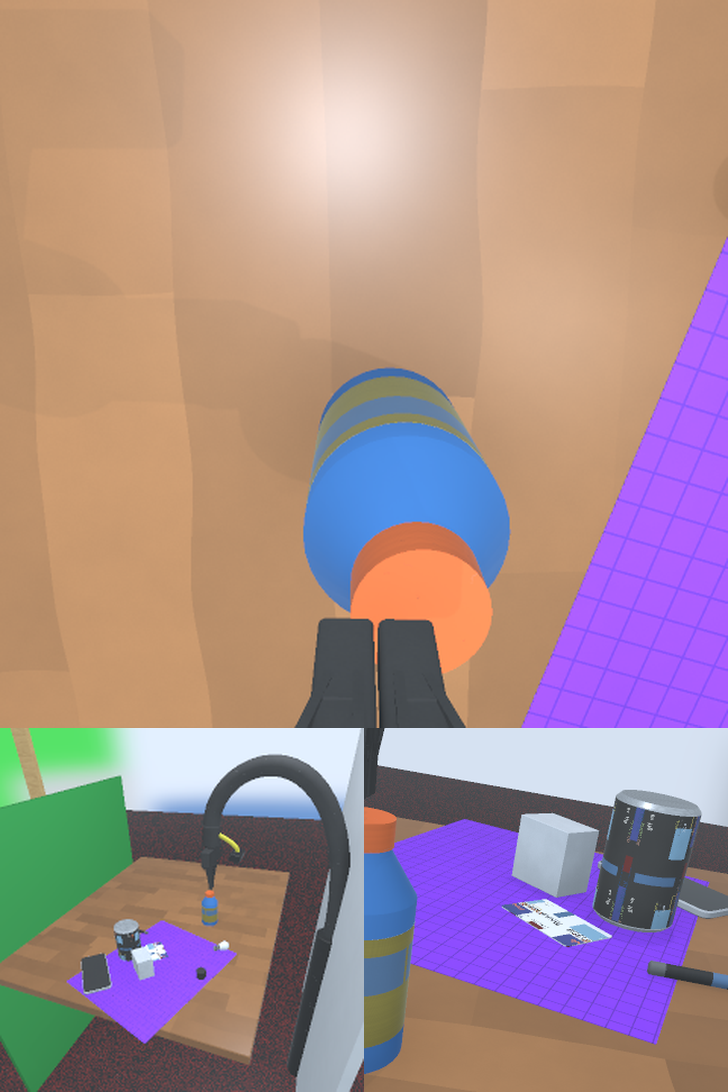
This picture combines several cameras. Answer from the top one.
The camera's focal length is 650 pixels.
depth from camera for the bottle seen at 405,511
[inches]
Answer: 5.9 in
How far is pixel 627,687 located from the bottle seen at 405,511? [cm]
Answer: 19.5 cm
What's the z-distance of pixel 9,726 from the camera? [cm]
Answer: 27.8 cm
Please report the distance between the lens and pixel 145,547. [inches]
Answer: 10.3 in
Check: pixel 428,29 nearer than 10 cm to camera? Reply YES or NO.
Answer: NO
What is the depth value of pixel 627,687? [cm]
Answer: 27.9 cm
